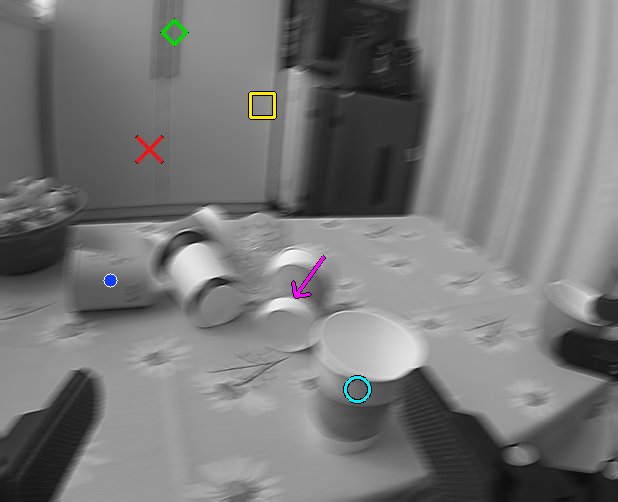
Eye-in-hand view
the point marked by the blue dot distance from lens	35.3 centimeters
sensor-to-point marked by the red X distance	155.3 centimeters
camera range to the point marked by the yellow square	165.1 centimeters
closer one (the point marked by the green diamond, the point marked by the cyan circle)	The point marked by the cyan circle
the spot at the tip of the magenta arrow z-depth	35.7 centimeters
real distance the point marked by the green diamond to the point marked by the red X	52.0 centimeters
